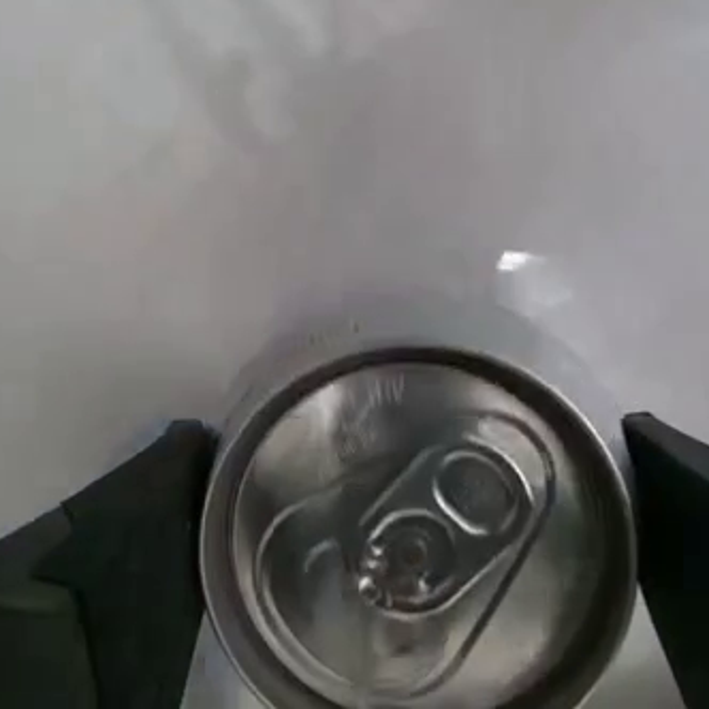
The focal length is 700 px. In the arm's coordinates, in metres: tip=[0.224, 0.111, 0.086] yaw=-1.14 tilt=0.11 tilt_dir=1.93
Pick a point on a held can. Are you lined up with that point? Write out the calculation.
Held can: pixel (419, 528)
Where the gripper would land: (417, 444)
Error right in the picture: about 0.001 m
Error up in the picture: about -0.005 m
Picture right, in the arm's axes = (cos(yaw), sin(yaw)) = (cos(-1.14), sin(-1.14)) = (0.418, -0.909)
Picture up, in the arm's axes = (-sin(yaw), cos(yaw)) = (0.909, 0.418)
Move = error right * picture right + error up * picture up = 0.001 * (0.418, -0.909) + (-0.005) * (0.909, 0.418) = (-0.004, -0.003) m
Goal = tip + move = (0.224, 0.111) + (-0.004, -0.003) = (0.220, 0.108) m
Distance to move = sqrt((-0.004)^2 + (-0.003)^2) = 0.005 m
Lined up (within 0.02 m)? 0.005 < 0.02, so yes
